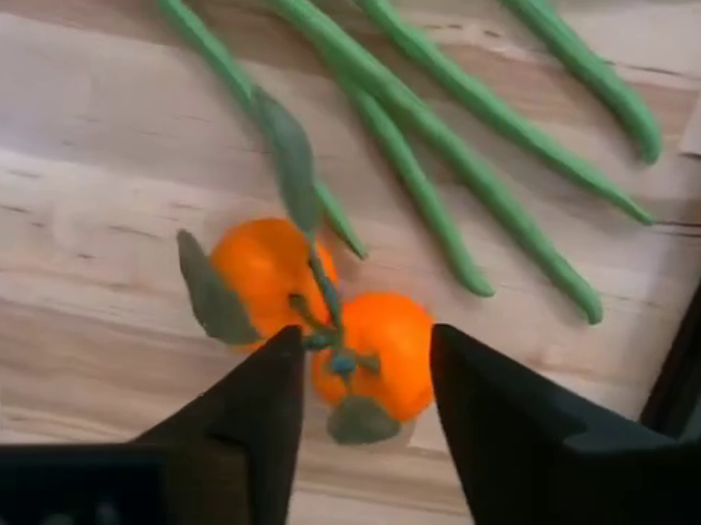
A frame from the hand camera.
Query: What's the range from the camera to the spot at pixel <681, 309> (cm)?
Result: 17.8 centimeters or so.
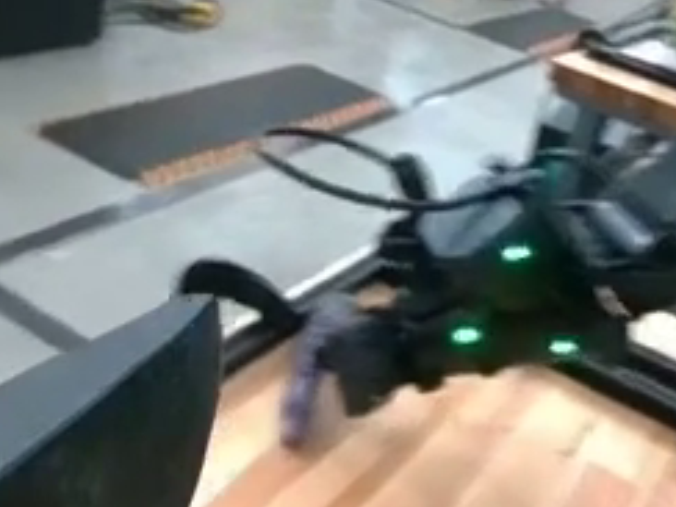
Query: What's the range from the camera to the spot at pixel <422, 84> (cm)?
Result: 414.2 centimeters or so.
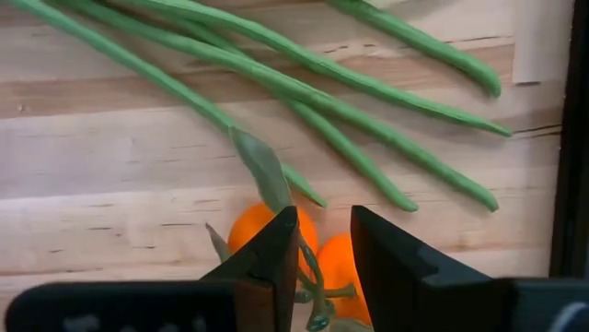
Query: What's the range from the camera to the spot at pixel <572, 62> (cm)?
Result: 14.2 centimeters or so.
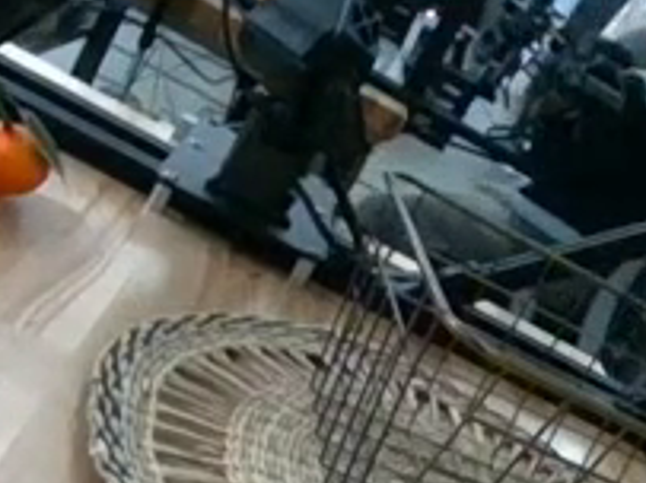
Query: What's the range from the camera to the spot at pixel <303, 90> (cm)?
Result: 74.1 centimeters or so.
